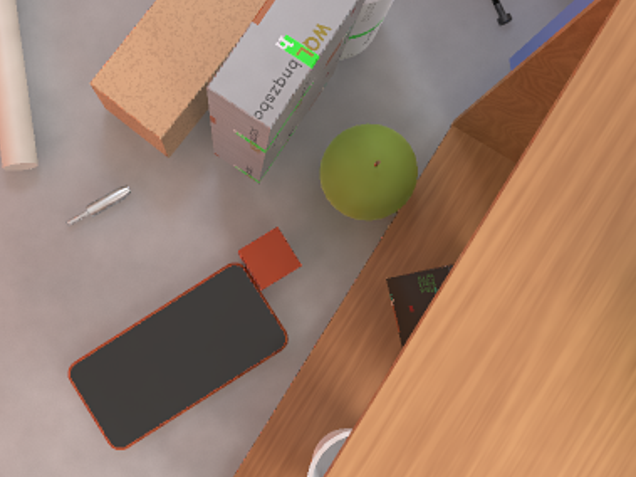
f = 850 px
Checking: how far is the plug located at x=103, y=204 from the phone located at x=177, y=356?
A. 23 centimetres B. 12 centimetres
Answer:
B
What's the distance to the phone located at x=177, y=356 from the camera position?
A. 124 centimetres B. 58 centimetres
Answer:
B
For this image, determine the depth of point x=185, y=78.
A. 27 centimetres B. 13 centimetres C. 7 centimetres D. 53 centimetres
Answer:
D
